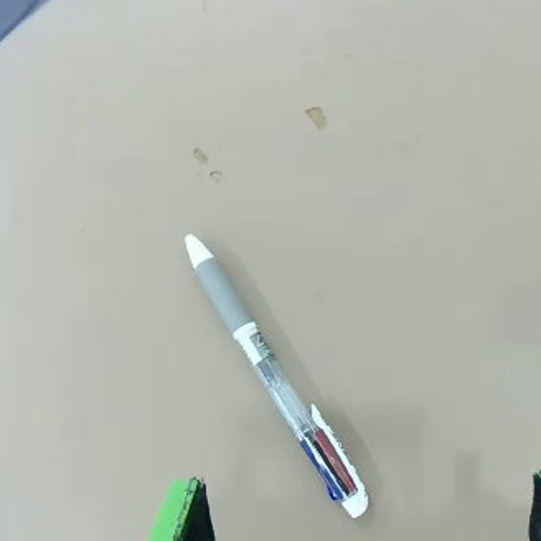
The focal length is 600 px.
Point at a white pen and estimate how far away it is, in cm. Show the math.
Position in the image: (274, 380)
Opposite edges: (191, 235), (362, 515)
Size in pixels = sqrt((362 - 191)^2 + (515 - 235)^2) = 328 px
Actual size: about 14.0 cm
Depth = focal length * actual size / size in pixels = 600 * 14.0 / 328 = 25.6 cm
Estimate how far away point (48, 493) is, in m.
0.260
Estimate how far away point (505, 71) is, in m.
0.253
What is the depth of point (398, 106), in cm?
25.8
